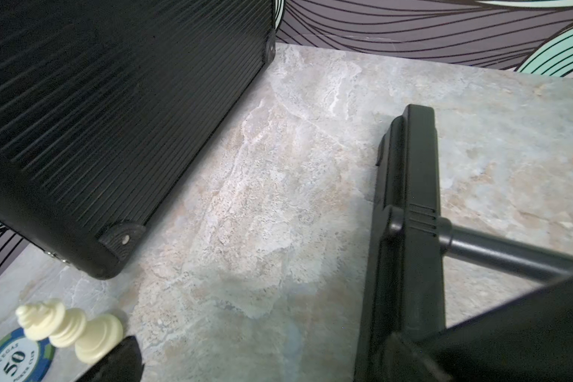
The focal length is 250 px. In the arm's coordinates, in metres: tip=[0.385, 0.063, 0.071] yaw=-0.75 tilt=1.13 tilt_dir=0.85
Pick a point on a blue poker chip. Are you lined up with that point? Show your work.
Blue poker chip: pixel (14, 367)
Spot straight below the gripper: (269, 366)
Error right in the image: about -0.158 m
Error up in the image: about 0.000 m
Image right, in the arm's axes = (cos(yaw), sin(yaw)) = (cos(-0.75), sin(-0.75)) = (0.732, -0.682)
Image up, in the arm's axes = (-sin(yaw), cos(yaw)) = (0.682, 0.732)
Move = error right * image right + error up * image up = -0.158 * (0.732, -0.682) + 0.000 * (0.682, 0.732) = (-0.116, 0.108) m
Target = tip + move = (0.385, 0.063) + (-0.116, 0.108) = (0.269, 0.171) m
Length of the move = sqrt((-0.116)^2 + 0.108^2) = 0.158 m
Lined up (within 0.02 m)? 0.158 >= 0.02, so no
